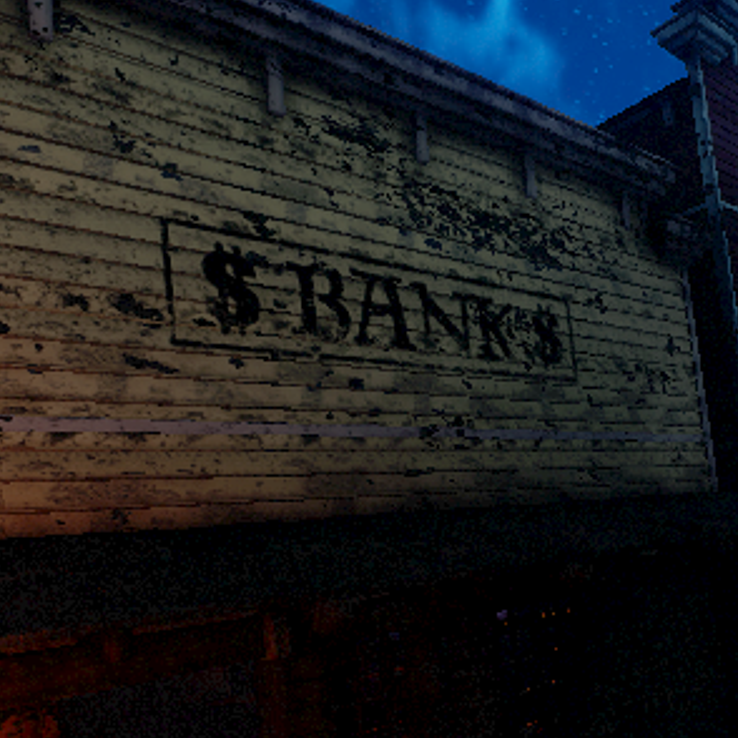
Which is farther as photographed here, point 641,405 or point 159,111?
point 641,405

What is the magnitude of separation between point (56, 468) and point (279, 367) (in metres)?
2.00

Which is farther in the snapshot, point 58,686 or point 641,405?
point 641,405

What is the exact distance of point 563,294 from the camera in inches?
383

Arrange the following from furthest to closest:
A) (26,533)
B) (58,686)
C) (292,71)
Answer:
1. (292,71)
2. (26,533)
3. (58,686)

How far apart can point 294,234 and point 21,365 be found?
8.68 ft

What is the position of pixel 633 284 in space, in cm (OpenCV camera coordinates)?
(363, -113, 1071)

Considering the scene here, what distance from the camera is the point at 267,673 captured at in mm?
6353

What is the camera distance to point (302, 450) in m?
7.08

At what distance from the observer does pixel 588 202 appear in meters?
10.5

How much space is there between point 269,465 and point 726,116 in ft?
36.5

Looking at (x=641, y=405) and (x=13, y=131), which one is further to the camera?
(x=641, y=405)

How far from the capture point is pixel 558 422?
30.1ft

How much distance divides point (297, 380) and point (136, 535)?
202cm

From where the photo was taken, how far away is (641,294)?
35.3 feet

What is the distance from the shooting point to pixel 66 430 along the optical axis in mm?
6018

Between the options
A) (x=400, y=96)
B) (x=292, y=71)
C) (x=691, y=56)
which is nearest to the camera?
(x=292, y=71)

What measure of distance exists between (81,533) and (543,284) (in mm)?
5894

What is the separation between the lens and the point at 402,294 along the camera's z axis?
8.20 meters

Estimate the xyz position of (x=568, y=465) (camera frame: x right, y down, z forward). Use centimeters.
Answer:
(234, 113, 906)

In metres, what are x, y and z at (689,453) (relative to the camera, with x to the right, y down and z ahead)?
(4.48, 1.17, 10.64)

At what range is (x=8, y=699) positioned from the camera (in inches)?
139

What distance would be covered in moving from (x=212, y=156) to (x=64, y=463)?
9.51ft
